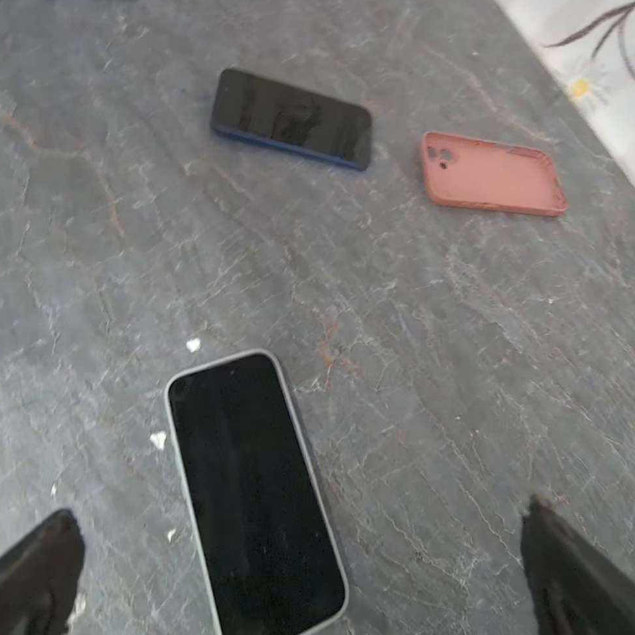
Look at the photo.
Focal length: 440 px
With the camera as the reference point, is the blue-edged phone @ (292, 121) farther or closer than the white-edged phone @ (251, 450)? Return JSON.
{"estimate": "farther"}
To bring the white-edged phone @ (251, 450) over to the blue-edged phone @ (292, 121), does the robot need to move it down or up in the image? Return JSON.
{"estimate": "up"}
